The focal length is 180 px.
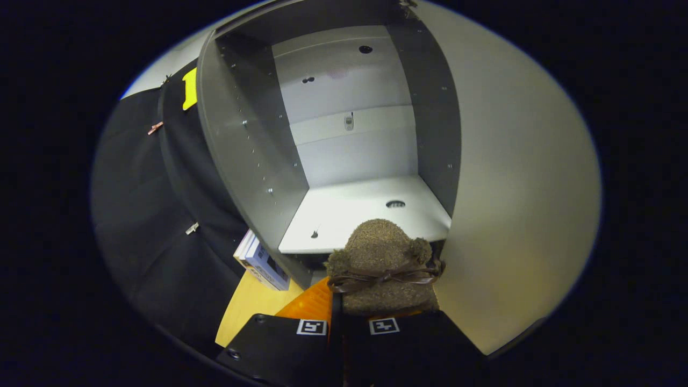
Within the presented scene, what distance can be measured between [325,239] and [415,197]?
9.17 inches

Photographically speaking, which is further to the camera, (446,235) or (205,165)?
(205,165)

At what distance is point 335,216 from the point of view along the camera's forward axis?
0.39 m

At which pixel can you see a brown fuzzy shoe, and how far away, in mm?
(382, 269), 116 mm

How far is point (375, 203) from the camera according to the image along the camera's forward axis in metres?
0.41

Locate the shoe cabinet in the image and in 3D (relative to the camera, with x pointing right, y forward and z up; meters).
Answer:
(252, 150), at (-0.172, 0.274, 0.103)

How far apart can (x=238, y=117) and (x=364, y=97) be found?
32.3 cm

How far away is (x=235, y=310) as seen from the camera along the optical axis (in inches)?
16.91

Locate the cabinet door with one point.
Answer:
[516,188]

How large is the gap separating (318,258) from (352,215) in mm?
219

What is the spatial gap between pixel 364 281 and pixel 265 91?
0.45 metres

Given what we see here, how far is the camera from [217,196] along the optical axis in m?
0.68

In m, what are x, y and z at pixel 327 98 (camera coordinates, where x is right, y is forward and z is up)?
(-0.055, 0.395, 0.315)

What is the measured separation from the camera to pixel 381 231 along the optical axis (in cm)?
15.7

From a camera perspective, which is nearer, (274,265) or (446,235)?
(446,235)

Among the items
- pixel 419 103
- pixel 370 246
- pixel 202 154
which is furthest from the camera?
pixel 202 154

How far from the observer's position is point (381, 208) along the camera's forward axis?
15.18 inches

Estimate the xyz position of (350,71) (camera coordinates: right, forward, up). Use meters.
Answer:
(0.007, 0.345, 0.391)

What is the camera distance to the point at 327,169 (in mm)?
527

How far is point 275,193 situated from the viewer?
13.60 inches
